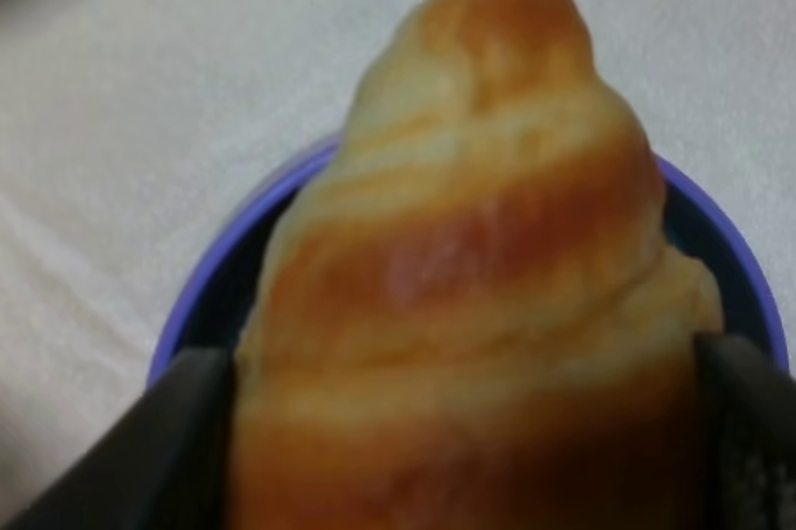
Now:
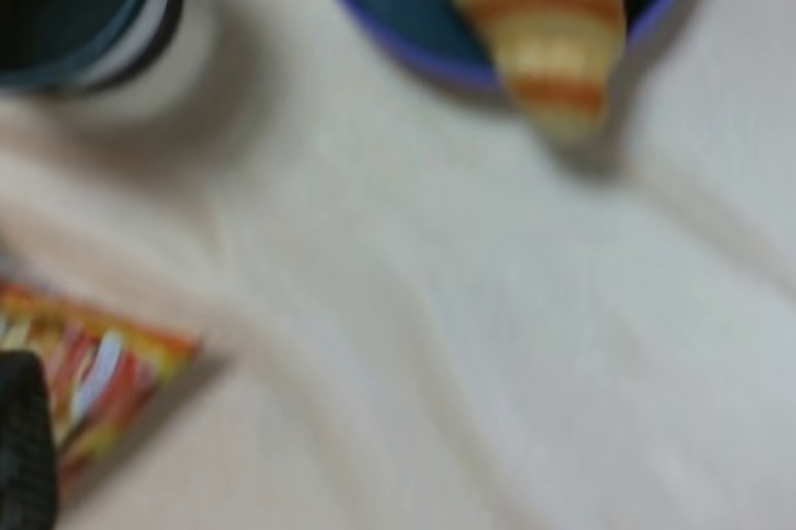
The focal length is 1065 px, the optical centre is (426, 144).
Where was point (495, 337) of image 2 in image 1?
out of view
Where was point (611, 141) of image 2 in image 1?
out of view
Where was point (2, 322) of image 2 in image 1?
out of view
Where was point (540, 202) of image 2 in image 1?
out of view
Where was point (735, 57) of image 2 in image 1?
out of view
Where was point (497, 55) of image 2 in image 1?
out of view
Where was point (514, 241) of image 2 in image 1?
out of view
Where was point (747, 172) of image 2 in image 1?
out of view
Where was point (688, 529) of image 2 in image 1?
out of view
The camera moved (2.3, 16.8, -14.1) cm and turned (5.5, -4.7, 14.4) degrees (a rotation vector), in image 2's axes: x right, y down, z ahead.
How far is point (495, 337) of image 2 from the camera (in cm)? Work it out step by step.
Same point in image 1: out of view, so can't triangulate
Depth ≈ 40.5 cm
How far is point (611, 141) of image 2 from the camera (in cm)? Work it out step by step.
Same point in image 1: out of view, so can't triangulate
Depth ≈ 41.0 cm
